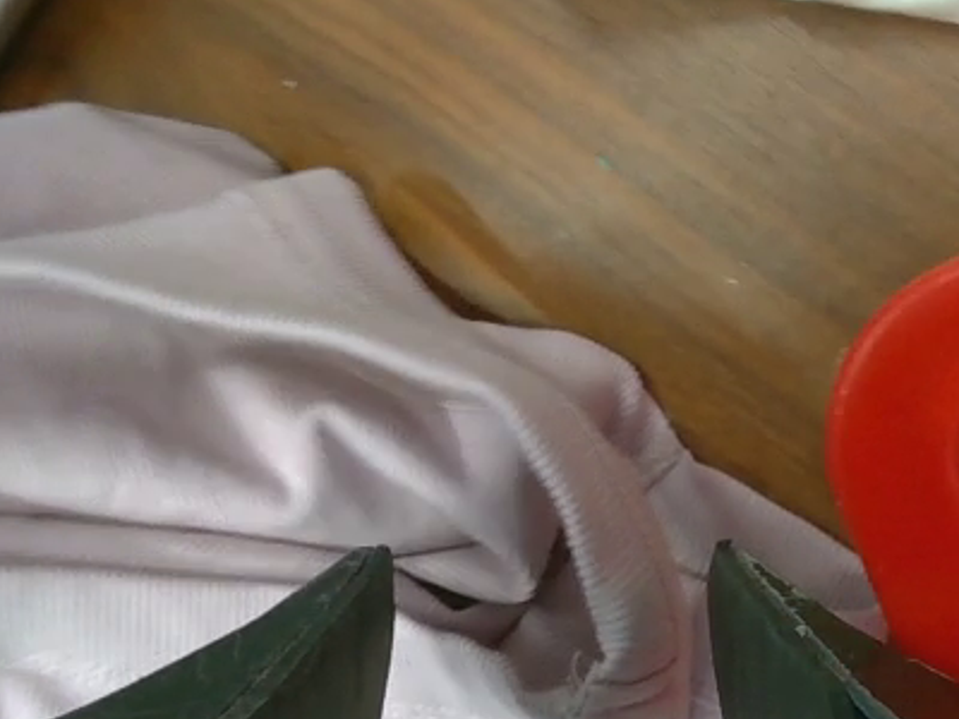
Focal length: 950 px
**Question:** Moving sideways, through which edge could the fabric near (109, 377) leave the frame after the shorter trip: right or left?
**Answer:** Left.

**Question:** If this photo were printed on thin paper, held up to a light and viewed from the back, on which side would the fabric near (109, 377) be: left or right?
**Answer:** Right.

